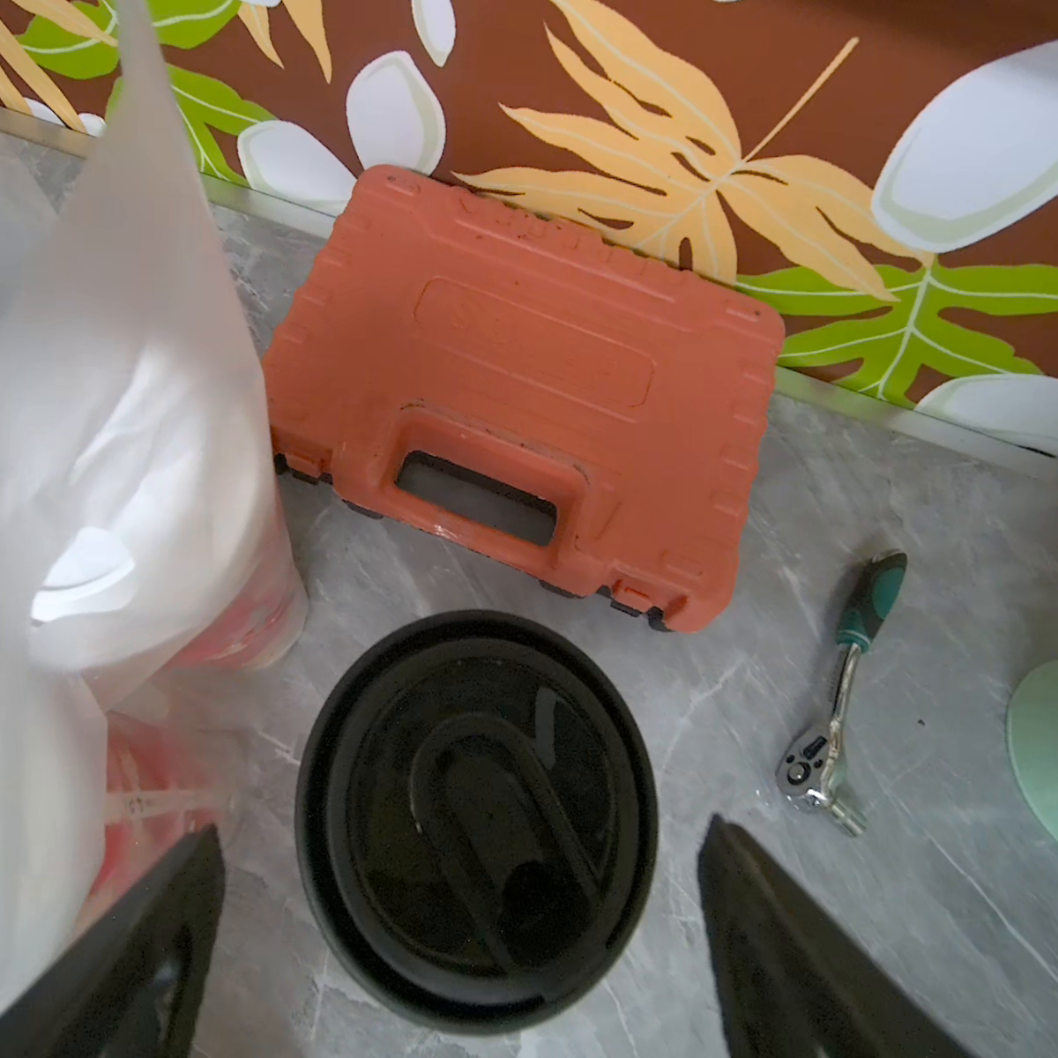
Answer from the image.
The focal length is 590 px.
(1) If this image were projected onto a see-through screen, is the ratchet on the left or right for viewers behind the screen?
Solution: left
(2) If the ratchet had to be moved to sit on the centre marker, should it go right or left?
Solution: left
